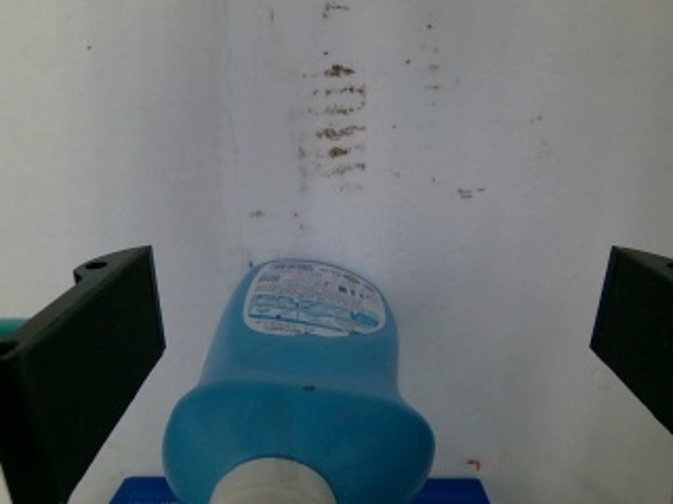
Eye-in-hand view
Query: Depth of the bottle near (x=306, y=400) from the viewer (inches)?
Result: Around 4.9in
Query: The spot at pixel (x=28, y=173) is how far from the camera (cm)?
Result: Around 26.9cm
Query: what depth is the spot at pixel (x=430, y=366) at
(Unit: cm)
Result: Around 30.0cm
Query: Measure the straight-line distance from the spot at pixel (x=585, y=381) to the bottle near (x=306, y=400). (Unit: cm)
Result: Around 25.6cm
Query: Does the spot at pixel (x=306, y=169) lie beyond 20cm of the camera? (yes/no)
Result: Yes
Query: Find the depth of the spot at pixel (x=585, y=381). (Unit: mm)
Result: Around 305mm
